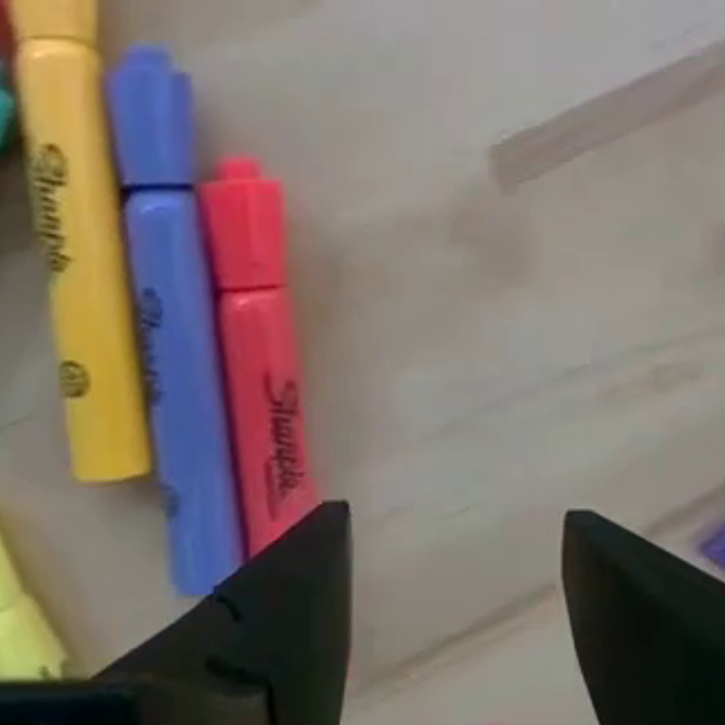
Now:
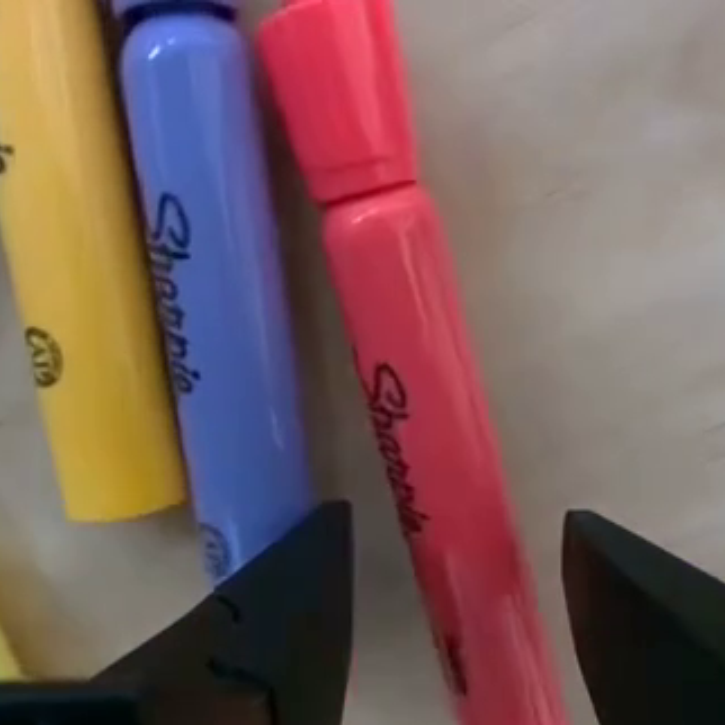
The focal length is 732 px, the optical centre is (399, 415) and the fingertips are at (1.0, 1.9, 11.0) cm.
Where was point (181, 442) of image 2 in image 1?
[152, 435]
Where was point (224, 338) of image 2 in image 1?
[181, 374]
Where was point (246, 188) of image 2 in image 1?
[196, 287]
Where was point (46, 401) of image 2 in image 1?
[70, 406]
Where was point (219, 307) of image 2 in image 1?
[179, 356]
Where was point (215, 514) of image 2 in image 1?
[173, 479]
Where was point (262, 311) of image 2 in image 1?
[204, 359]
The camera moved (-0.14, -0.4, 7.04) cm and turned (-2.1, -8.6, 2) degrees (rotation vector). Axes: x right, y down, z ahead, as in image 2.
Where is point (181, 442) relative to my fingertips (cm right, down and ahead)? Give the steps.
In image 1: (152, 435)
Lens distortion: small
With the camera's turn undone = (152, 435) rotated by (2.1, 8.6, -2) degrees = (270, 414)
Parallax in x = 270 - 181 = 89 px
Pixels from centre = 270 - 399 = -129 px
Depth = (focal length * move right - pixels from centre * move ahead) / parallax = (732 * (-0.14) - (-129) * 7.04) / 89 = (-102.48 - (-908.16)) / 89 = 805.68 / 89 = 9.1 cm
Right of the camera = (x - centre x) * depth / focal length = (181 - 399) * 9.1 / 732 = -2.7 cm
Down from the camera = (y - centre y) * depth / focal length = (442 - 415) * 9.1 / 732 = 0.3 cm
Offset = (right, down, depth) - fingertips = (-2.7, 0.3, 9.1) - (1.0, 1.9, 11.0) = (-3.7, -1.6, -1.9) cm
Would the fingertips close on that exact spot? no
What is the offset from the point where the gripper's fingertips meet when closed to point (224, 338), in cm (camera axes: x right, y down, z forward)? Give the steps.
In image 1: (181, 374)
Lens distortion: small
With the camera's turn undone = (181, 374) rotated by (2.1, 8.6, -2) degrees = (294, 354)
Parallax in x = 294 - 224 = 70 px
Pixels from centre = 294 - 399 = -105 px
Depth = (focal length * move right - pixels from centre * move ahead) / parallax = (732 * (-0.14) - (-105) * 7.04) / 70 = (-102.48 - (-739.2)) / 70 = 636.72 / 70 = 9.1 cm
Right of the camera = (x - centre x) * depth / focal length = (224 - 399) * 9.1 / 732 = -2.2 cm
Down from the camera = (y - centre y) * depth / focal length = (338 - 415) * 9.1 / 732 = -1.0 cm
Offset = (right, down, depth) - fingertips = (-2.2, -1.0, 9.1) - (1.0, 1.9, 11.0) = (-3.2, -2.9, -1.9) cm
Would the fingertips close on that exact spot? no
